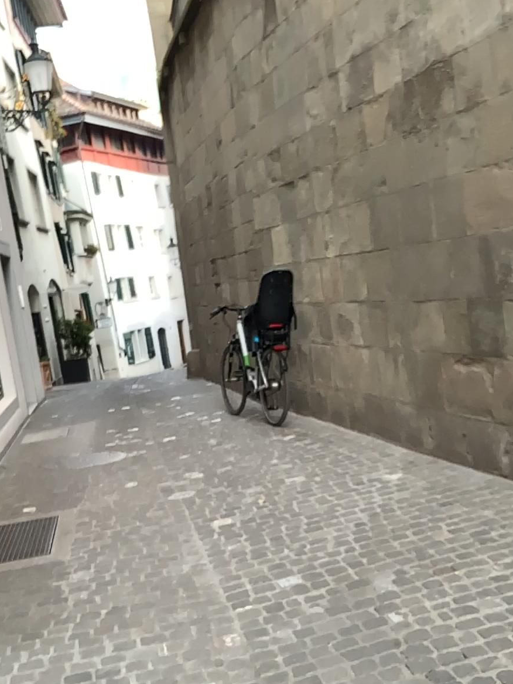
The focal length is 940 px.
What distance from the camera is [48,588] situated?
4602 millimetres

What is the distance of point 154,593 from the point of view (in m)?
4.34

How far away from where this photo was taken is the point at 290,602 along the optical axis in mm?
3964

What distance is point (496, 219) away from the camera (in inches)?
192

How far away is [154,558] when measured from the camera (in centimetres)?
490

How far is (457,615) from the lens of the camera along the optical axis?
11.5ft

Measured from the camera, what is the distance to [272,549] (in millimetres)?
4716

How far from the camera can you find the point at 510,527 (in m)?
4.39

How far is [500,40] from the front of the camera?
4853 mm
